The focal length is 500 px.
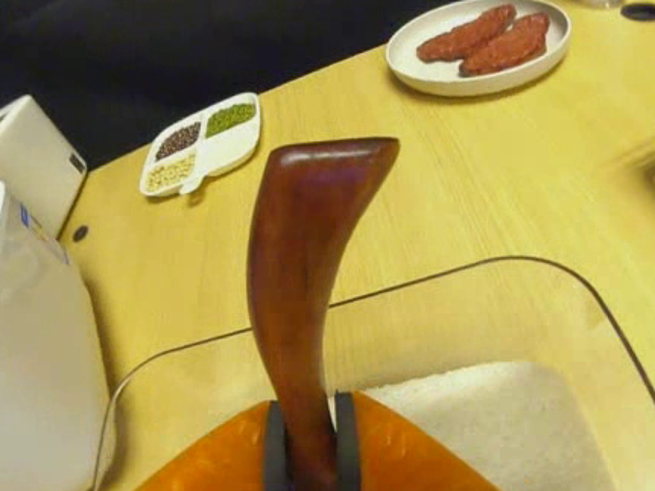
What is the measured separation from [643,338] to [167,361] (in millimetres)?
309

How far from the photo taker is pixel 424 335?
27.6 cm

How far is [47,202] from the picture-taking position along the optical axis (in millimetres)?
529

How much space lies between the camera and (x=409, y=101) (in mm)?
463

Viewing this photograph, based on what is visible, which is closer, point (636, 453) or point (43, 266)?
point (636, 453)

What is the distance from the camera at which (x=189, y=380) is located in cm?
31.3

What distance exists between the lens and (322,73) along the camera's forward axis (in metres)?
0.577

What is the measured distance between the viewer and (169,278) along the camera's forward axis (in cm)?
40.7

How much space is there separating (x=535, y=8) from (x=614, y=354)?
0.441 meters

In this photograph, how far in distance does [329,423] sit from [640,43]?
1.644 feet

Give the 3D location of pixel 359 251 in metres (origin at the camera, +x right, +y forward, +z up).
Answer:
(0.023, 0.349, -0.005)

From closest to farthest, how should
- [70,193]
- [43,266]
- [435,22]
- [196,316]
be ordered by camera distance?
[43,266], [196,316], [435,22], [70,193]

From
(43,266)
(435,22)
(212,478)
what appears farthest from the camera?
(435,22)

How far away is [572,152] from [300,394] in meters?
0.314

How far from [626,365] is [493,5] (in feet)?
1.552

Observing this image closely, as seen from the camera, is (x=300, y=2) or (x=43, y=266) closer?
(x=43, y=266)

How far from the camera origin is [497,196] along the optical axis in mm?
334

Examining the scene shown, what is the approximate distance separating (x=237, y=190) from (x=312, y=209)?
15.26 inches

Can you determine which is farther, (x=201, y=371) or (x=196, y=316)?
(x=196, y=316)

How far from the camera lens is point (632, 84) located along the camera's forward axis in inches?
13.86

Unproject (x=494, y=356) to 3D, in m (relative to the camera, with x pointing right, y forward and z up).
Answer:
(0.090, 0.248, -0.070)

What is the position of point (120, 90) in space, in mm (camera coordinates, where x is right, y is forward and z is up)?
(-306, 642, 254)

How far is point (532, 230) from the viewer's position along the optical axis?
302 mm
